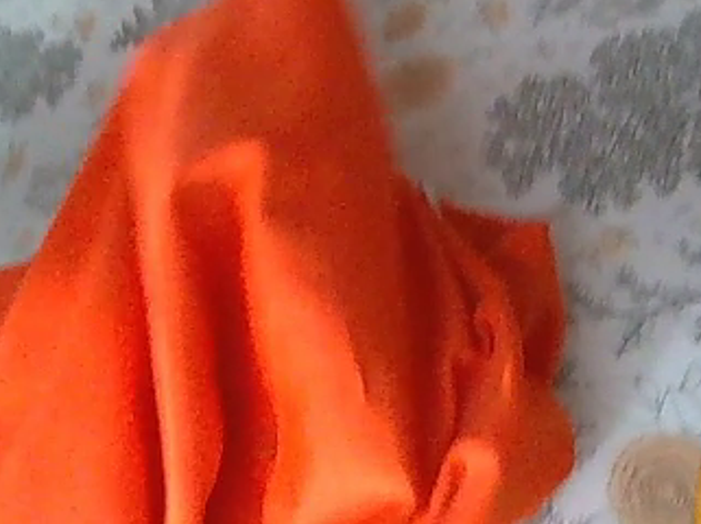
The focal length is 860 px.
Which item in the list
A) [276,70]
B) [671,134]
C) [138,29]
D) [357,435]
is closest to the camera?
[357,435]

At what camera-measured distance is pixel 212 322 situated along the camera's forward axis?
290 mm

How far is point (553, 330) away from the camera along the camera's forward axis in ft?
1.04

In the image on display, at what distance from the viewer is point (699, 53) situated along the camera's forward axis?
34.7 centimetres

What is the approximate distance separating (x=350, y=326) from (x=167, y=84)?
108 mm

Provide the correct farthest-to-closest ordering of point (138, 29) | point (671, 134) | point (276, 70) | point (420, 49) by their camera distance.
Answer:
point (138, 29), point (420, 49), point (671, 134), point (276, 70)

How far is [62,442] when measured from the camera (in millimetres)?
301

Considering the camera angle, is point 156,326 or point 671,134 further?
point 671,134

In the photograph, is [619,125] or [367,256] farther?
[619,125]

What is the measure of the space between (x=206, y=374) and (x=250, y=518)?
5.4 cm

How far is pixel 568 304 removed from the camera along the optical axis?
32.9 centimetres

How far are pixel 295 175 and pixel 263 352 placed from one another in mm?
59

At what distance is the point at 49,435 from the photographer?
0.30 meters

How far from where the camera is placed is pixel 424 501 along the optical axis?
0.27 metres

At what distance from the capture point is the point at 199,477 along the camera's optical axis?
28.6 centimetres

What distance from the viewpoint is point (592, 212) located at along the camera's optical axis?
33.9 centimetres

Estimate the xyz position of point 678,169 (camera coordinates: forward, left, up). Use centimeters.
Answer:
(33.2, -12.7, 3.6)

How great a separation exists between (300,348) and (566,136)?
156 millimetres

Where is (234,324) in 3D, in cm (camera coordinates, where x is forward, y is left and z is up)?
(29.2, 3.9, -2.1)

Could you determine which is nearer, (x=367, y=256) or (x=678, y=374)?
(x=367, y=256)

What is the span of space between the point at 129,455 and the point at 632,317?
0.18 m

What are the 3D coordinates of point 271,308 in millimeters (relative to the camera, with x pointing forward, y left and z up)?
(273, 25, -14)

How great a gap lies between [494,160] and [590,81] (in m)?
0.05
